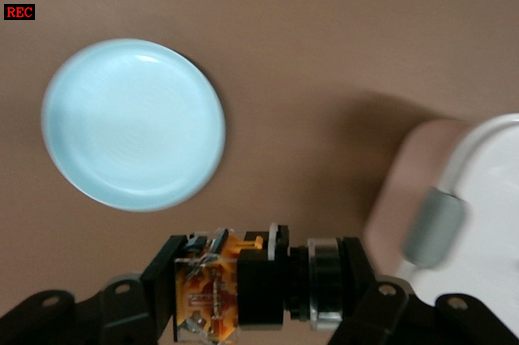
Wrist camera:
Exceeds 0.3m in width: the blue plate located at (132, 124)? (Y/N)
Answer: N
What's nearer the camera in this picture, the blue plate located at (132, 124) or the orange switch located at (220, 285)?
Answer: The orange switch
